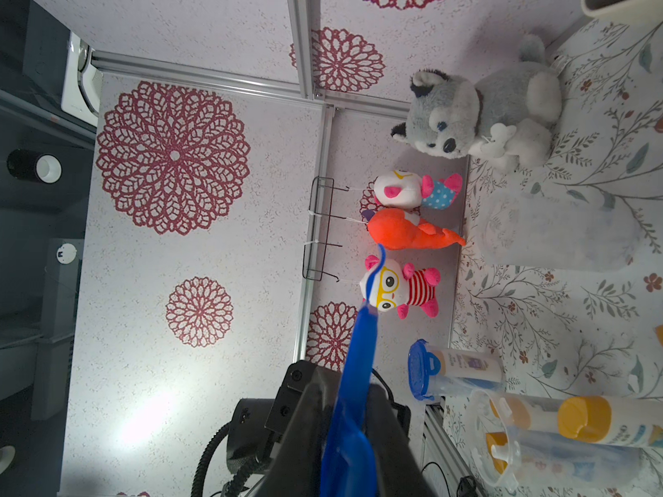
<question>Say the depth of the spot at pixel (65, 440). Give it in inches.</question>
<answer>29.5 inches</answer>
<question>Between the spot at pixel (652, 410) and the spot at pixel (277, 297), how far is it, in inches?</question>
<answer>26.3 inches</answer>
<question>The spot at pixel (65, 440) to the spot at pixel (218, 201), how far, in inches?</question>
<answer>27.0 inches</answer>
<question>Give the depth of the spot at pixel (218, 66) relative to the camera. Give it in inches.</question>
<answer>26.8 inches</answer>
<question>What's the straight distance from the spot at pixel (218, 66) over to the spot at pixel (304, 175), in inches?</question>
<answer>12.4 inches</answer>
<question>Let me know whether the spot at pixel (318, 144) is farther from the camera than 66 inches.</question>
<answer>No</answer>
